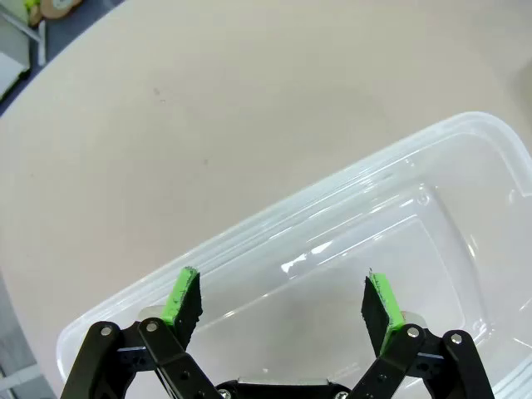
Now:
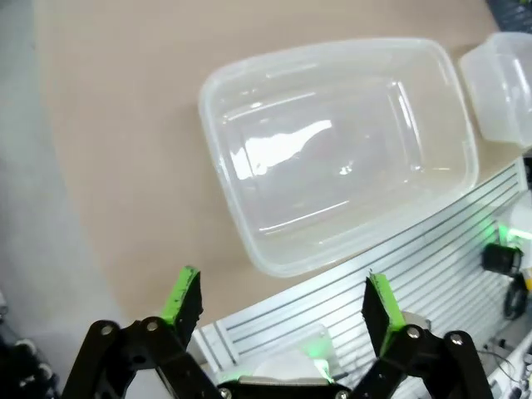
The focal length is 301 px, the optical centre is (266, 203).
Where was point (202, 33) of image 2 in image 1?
[110, 201]
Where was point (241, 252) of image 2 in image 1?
out of view
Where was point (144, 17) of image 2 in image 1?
[55, 191]
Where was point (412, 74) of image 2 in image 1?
[466, 154]
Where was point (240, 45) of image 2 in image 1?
[157, 207]
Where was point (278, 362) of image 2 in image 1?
out of view
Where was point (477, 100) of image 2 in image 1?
out of view
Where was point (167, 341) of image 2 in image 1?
on the gripper
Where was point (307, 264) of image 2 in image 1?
out of view
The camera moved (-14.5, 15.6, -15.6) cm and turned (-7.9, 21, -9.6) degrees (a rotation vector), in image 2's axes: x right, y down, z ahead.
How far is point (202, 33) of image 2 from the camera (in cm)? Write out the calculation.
Same point in image 1: (110, 201)
Lens distortion: too large to triangulate
Depth ~ 34.5 cm
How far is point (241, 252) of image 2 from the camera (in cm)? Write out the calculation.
Same point in image 1: out of view, so can't triangulate
Depth ~ 37.6 cm
